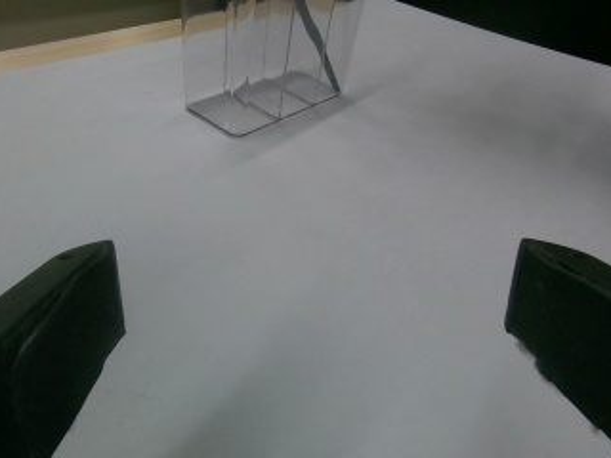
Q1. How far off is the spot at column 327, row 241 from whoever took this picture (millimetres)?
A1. 220

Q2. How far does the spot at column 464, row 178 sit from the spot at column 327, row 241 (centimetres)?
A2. 12.5

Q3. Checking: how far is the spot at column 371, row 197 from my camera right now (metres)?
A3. 0.255

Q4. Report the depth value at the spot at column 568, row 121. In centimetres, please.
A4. 38.7

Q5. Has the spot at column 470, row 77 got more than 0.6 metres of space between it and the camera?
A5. no

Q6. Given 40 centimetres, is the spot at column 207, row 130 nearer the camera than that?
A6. yes

